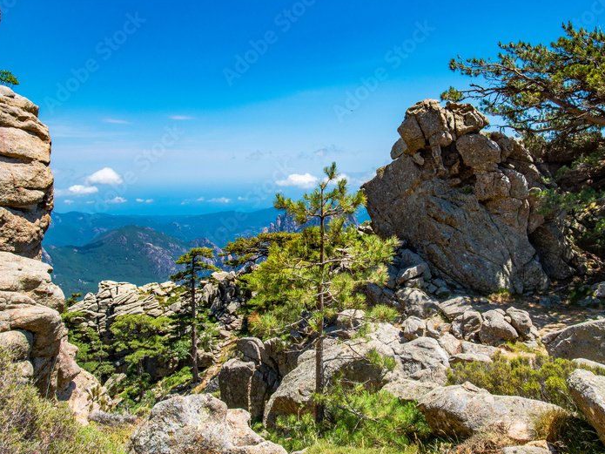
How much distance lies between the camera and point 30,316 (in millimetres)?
9237

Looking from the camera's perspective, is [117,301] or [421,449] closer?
[421,449]

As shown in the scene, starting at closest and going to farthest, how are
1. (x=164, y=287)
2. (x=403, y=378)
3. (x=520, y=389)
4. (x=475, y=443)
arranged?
(x=475, y=443) → (x=520, y=389) → (x=403, y=378) → (x=164, y=287)

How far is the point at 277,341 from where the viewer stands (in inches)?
616

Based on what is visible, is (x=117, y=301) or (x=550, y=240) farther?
(x=117, y=301)

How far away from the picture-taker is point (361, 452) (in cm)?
668

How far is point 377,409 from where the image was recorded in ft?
27.6

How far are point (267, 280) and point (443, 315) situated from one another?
10850 millimetres

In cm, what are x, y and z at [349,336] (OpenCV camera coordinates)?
(187, 421, 1401)

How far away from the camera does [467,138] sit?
20.0 meters

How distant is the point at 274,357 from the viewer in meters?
16.5

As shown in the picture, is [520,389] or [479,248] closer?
[520,389]

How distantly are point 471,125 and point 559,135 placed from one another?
5.45m

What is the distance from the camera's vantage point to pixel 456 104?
20882 mm

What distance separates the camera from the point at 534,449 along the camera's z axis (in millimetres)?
5964

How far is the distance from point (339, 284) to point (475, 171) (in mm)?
14419

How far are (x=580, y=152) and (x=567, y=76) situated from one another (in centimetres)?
793

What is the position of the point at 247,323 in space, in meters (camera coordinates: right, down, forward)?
(-3.49, 6.28, 24.14)

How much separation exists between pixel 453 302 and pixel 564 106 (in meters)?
12.0

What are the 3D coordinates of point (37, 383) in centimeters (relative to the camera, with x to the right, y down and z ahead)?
(-677, 401, 993)

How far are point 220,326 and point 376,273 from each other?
62.6 feet

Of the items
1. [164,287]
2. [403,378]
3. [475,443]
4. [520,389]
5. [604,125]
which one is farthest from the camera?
[164,287]

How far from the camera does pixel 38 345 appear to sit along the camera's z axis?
9608 millimetres
